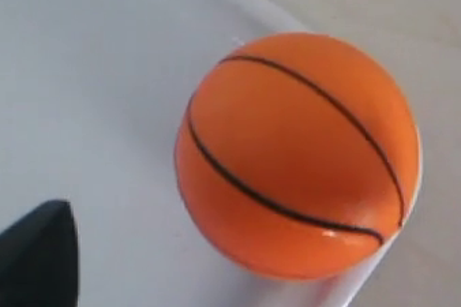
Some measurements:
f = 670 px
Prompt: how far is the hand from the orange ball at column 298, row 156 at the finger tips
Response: I'd put it at 1.0 inches.

